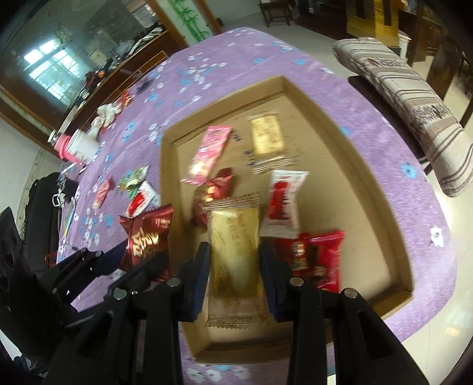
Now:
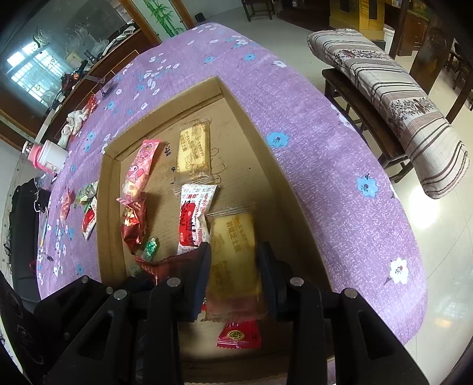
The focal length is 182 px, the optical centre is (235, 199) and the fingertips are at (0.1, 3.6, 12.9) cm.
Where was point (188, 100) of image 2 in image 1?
[253, 94]
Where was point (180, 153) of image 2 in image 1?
[255, 138]
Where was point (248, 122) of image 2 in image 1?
[323, 116]
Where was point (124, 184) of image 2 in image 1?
[193, 165]
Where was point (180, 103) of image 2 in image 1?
[247, 95]
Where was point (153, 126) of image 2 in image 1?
[216, 115]
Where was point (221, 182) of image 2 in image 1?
[300, 164]
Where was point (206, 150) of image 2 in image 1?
[282, 137]
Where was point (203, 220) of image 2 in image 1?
[294, 196]
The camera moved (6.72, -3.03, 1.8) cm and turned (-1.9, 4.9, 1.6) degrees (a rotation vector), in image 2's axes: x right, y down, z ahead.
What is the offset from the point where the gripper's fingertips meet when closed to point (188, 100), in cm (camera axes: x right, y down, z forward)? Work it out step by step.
In image 1: (253, 94)
Lens distortion: too large to triangulate
Depth by eye ≈ 21.0 cm
Right of the camera ≈ -6.2 cm
Down from the camera ≈ -13.1 cm
Offset = (right, down, depth) - fingertips = (-6.2, -13.1, 21.0) - (0.1, 3.6, 12.9) = (-6.3, -16.7, 8.1) cm
Between the fingers? no
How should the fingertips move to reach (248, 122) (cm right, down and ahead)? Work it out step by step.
In image 1: (323, 116)
Lens distortion: too large to triangulate
Depth by eye ≈ 15.8 cm
Right of the camera ≈ 1.2 cm
Down from the camera ≈ -7.1 cm
Offset = (right, down, depth) - fingertips = (1.2, -7.1, 15.8) - (0.1, 3.6, 12.9) = (1.1, -10.7, 2.9) cm
Between the fingers? no
